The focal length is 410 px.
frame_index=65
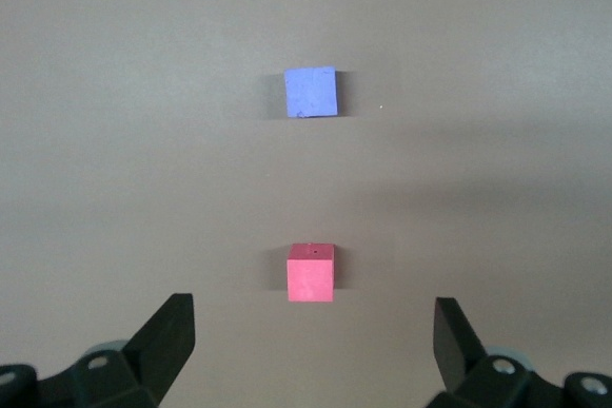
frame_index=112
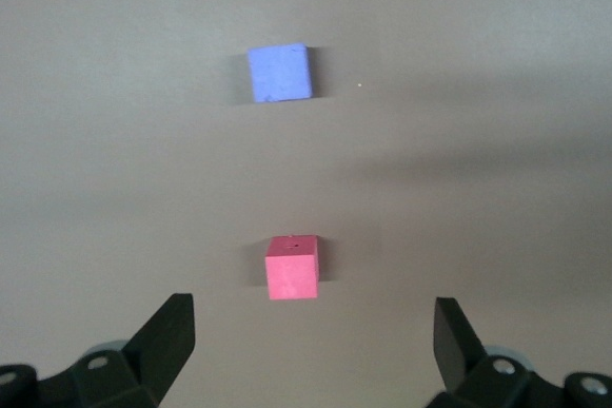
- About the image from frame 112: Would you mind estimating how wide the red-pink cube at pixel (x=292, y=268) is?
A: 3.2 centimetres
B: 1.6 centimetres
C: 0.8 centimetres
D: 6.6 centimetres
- D
